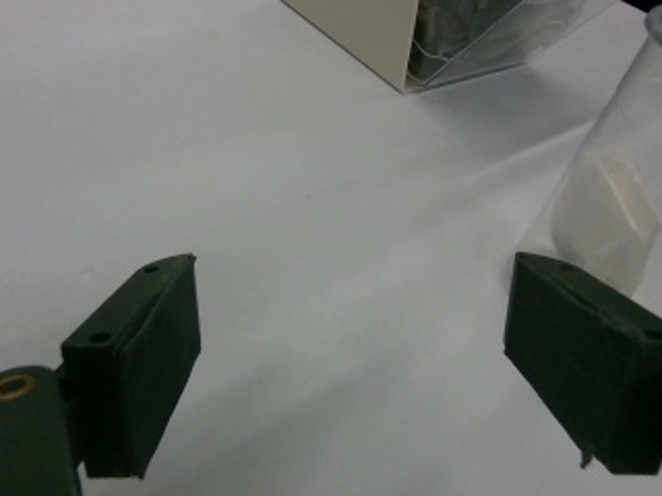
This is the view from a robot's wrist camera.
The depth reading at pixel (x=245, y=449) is 11.7 cm.
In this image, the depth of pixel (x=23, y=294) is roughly 13.0 cm.
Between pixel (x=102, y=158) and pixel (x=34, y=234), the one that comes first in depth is pixel (x=34, y=234).
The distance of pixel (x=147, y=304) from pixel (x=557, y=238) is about 13.7 cm.
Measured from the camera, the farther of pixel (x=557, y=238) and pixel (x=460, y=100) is pixel (x=460, y=100).
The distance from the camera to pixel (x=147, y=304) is 7.6 cm.
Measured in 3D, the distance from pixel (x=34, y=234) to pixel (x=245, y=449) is 9.8 cm.
